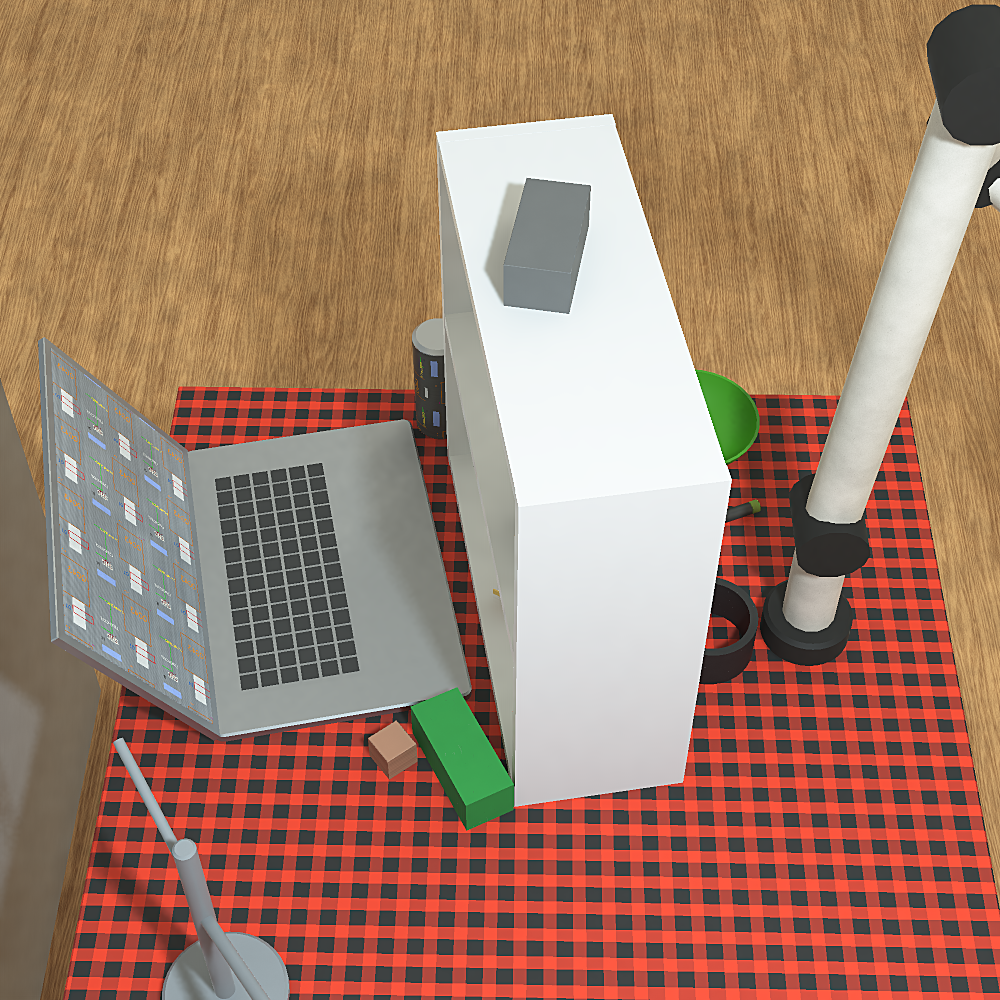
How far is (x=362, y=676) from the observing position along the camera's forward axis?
5.297 ft

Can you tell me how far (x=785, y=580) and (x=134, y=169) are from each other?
5.834 feet

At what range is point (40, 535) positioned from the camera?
6.722ft

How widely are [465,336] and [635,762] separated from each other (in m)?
0.424

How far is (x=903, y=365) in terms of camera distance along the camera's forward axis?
1.344m

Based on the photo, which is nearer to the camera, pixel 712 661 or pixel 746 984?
pixel 746 984

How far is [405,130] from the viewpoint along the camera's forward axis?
3131 mm

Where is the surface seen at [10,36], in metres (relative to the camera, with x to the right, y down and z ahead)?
(-0.942, -0.892, 3.312)

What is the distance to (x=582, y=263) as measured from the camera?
1375mm

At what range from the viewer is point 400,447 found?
1.797 metres

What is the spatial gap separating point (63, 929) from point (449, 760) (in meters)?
0.846

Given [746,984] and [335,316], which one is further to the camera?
[335,316]

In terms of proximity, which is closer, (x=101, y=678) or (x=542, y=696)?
(x=542, y=696)

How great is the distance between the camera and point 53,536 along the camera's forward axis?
1482 millimetres

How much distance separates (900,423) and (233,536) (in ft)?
2.338

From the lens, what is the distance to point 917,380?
107.56 inches

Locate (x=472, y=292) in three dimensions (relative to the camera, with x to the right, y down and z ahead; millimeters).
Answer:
(-22, -163, 1354)
